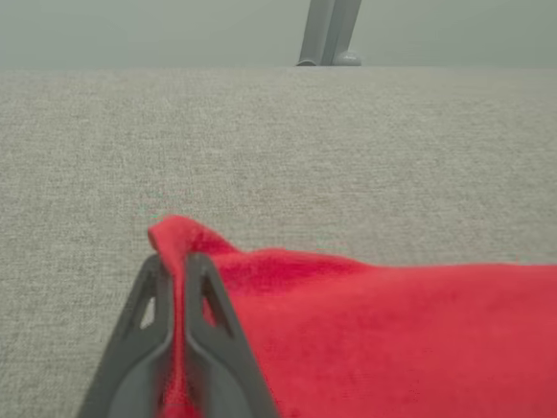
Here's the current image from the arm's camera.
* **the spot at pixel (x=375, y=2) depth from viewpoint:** 0.649 meters
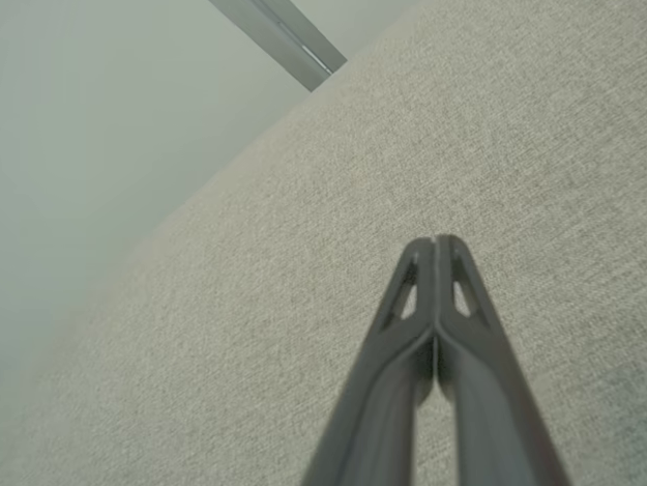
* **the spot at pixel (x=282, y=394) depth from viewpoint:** 0.226 meters
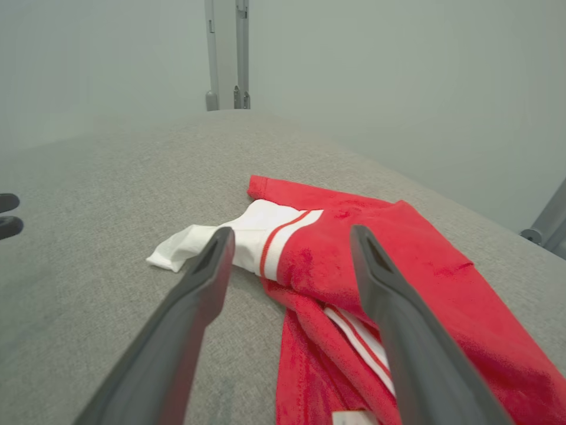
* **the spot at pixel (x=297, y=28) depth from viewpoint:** 0.791 meters
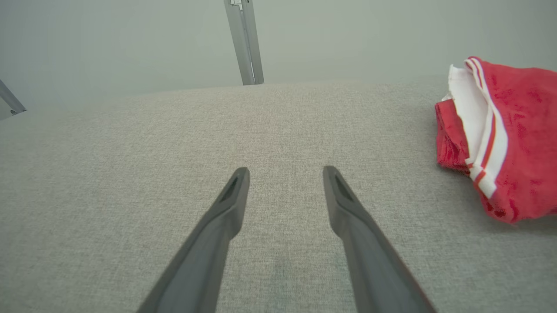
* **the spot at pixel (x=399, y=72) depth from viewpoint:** 0.653 meters
